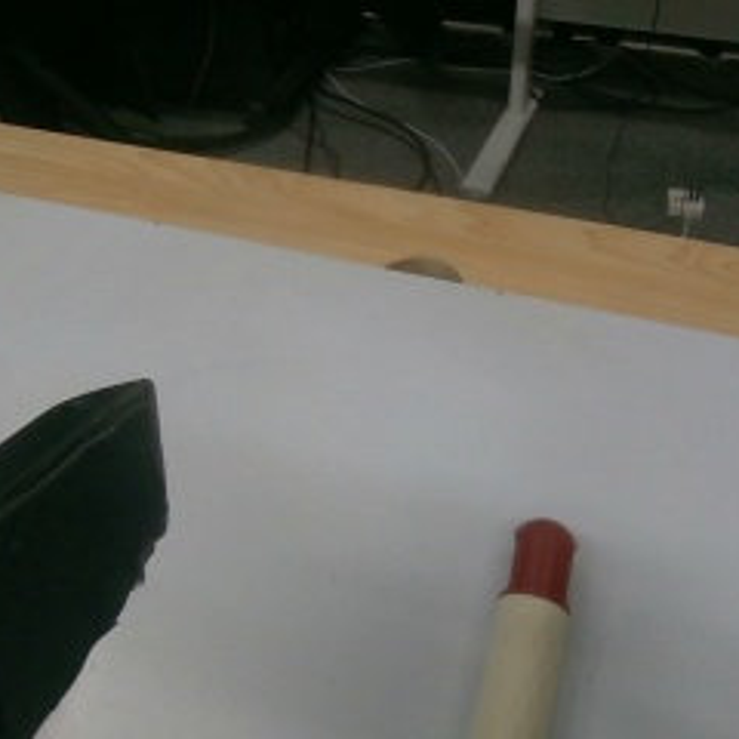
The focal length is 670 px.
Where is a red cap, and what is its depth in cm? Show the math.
Pixel: (546, 546)
Opposite edges: (537, 597), (550, 521)
Size in pixels = √((550 - 537)² + (597 - 521)²) = 77 px
Physical size ≈ 2.6 cm
Depth = focal length × physical size / size in pixels = 670 × 2.6 / 77 = 22.6 cm
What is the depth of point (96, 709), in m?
0.21
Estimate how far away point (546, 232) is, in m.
0.40
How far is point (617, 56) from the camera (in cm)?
185.5
